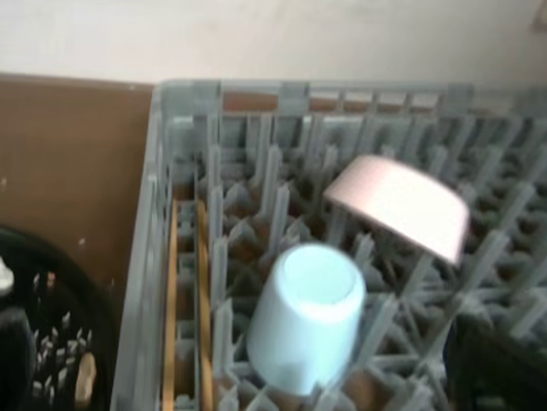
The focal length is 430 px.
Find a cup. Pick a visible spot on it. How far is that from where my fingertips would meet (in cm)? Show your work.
Where the fingertips would meet: at (231, 333), depth ≈ 9.5 cm
Cup: at (305, 321), depth ≈ 25.2 cm
Forward = object depth − fingertip depth = 25.2 − 9.5 = 15.7 cm
Right of the fingertips ≈ 4.3 cm
Down from the fingertips ≈ 5.1 cm
Total distance = √(forward² + right² + down²) = √(15.7² + 4.3² + 5.1²) = 17.1 cm
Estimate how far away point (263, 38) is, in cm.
61.0
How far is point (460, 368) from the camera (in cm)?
8.8
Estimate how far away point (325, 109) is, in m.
0.537
